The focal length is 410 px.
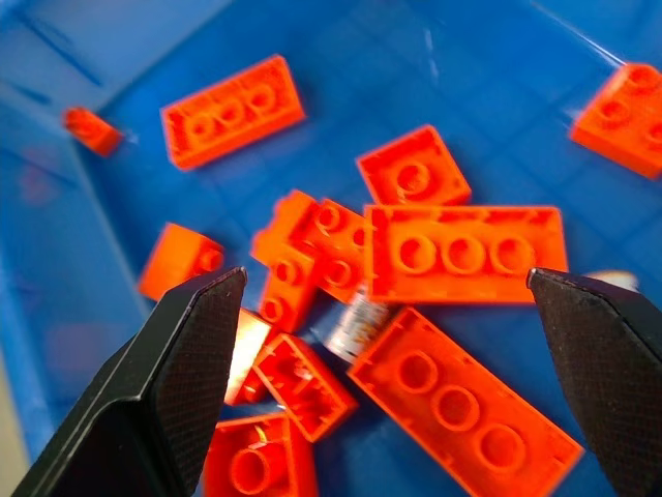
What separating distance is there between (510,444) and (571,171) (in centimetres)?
10.0

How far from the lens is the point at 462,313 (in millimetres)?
144

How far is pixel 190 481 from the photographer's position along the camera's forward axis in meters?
0.067

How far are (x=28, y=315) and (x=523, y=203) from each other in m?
0.177

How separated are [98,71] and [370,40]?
147 mm

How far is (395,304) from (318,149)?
0.272ft

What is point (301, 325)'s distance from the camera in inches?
6.14

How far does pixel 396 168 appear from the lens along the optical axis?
0.160 m

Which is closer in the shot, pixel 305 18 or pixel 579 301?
pixel 579 301

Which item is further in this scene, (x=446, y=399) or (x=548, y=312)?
(x=446, y=399)

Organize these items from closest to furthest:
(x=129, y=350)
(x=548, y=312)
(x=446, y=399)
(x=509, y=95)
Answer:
(x=129, y=350), (x=548, y=312), (x=446, y=399), (x=509, y=95)

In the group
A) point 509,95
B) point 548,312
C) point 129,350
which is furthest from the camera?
point 509,95

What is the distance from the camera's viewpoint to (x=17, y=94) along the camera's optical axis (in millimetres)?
212

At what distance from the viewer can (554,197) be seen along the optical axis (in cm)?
15.0

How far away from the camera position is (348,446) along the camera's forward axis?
0.142 metres

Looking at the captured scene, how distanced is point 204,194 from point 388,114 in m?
0.092

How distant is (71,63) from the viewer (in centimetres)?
21.9

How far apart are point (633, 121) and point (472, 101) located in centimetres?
5.8

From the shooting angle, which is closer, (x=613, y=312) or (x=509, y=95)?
(x=613, y=312)

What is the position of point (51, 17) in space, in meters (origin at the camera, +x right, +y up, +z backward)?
(-0.149, 0.126, -0.219)

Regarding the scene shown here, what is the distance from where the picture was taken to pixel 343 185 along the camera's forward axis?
0.176 metres

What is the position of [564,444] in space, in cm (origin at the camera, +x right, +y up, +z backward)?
(6.7, -5.5, -11.3)

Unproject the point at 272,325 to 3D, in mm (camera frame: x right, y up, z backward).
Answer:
(-19, -28, -146)
